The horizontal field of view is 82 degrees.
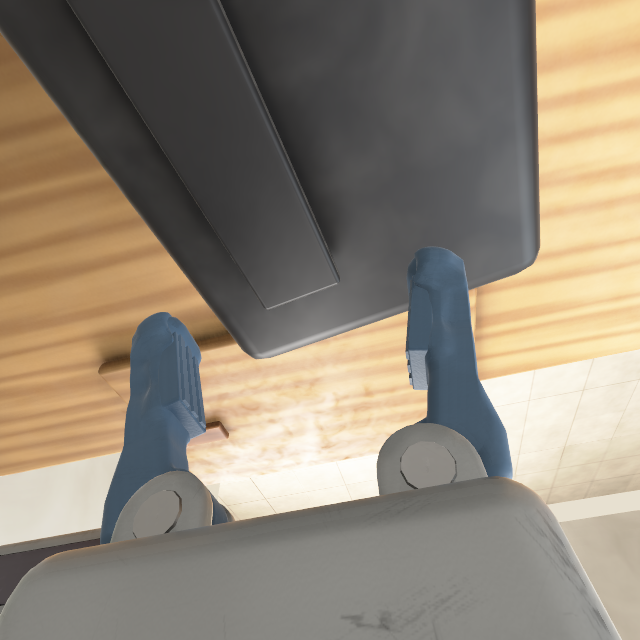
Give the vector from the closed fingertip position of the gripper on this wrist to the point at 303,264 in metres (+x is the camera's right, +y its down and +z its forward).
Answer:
(-0.001, -0.026, 0.080)

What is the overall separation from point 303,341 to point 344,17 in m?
0.181

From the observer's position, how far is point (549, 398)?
210.9 cm

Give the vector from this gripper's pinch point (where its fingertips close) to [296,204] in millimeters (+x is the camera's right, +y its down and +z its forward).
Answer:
(-4, -52, 58)

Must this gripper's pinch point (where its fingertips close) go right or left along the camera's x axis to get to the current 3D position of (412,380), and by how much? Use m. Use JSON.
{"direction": "right", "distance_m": 0.031}

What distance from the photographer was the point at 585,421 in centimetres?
227.7

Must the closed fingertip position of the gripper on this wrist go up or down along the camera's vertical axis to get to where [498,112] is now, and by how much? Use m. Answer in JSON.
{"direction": "up", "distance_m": 0.095}

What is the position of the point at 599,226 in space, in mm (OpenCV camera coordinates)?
(328, -110, 429)

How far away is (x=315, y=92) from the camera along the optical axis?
0.545 feet

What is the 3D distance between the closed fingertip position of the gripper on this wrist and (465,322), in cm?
5.5

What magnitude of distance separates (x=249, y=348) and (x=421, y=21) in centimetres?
20.6

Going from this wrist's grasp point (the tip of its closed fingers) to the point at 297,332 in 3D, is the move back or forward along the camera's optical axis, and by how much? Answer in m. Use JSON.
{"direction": "forward", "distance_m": 0.133}

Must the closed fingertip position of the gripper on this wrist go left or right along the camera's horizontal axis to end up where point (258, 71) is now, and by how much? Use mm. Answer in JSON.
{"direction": "left", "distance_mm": 19}

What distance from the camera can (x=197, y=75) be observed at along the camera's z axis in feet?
0.478

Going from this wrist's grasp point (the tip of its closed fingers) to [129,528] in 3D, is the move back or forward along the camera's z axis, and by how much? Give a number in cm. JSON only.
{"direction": "back", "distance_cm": 5.6}

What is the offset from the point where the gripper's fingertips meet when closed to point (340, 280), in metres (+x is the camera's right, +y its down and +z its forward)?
(0.021, -0.020, 0.108)

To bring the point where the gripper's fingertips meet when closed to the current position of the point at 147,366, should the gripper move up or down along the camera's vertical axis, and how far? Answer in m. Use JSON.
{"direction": "down", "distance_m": 0.018}

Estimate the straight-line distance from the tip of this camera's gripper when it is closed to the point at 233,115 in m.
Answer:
0.093

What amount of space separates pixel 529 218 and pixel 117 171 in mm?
226

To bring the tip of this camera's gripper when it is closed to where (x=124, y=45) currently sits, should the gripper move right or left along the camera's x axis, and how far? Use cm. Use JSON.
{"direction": "left", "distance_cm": 6.6}
